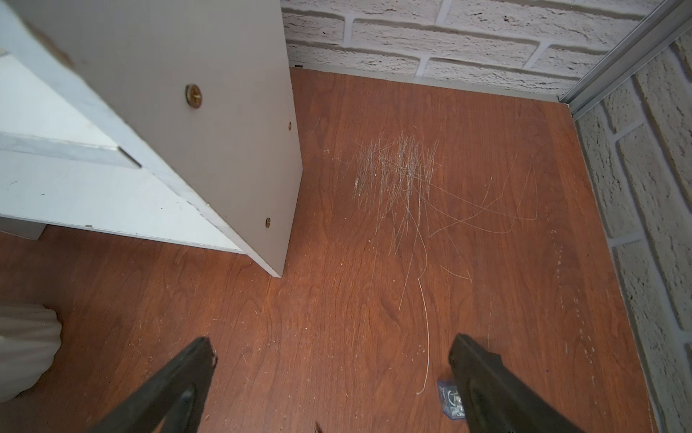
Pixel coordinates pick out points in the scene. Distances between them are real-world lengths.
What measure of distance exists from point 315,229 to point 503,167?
29.8cm

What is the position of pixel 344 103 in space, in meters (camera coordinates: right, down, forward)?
(0.012, -0.169, 0.399)

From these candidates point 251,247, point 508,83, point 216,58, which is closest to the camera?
point 216,58

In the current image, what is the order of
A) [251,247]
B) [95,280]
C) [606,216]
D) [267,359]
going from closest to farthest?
[251,247] → [267,359] → [95,280] → [606,216]

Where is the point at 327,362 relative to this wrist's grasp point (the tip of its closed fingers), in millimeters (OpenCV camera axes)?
(-11, 103, 173)

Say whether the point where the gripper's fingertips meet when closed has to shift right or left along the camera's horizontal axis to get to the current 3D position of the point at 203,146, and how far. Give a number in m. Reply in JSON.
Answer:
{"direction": "left", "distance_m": 0.057}

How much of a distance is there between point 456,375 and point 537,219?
0.351 m

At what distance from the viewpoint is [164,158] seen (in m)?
0.081

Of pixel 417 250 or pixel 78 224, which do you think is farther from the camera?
pixel 417 250

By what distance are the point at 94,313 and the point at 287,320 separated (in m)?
0.222

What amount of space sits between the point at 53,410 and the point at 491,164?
597 mm

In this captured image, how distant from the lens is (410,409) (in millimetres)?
256

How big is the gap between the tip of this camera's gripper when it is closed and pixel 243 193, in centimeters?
10.2

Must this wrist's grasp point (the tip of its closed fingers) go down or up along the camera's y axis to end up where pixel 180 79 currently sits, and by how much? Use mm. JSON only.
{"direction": "up", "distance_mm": 94}

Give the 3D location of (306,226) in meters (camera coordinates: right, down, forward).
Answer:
(-0.040, 0.015, 0.323)

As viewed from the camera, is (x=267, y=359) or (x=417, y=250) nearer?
(x=267, y=359)

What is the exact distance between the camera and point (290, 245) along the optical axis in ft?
1.026

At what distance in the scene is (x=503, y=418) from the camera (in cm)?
6.2

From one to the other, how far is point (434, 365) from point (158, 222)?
1.003 ft

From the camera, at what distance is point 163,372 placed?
0.065 m

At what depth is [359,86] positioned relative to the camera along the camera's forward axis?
0.413 meters

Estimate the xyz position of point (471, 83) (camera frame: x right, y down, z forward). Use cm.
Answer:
(25.0, -22.4, 44.8)

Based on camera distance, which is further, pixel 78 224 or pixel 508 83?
pixel 508 83

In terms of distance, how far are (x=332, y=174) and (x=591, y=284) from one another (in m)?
0.366

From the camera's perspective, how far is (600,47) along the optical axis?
1.227ft

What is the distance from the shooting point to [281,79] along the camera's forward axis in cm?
19.6

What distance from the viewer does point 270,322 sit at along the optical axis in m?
0.281
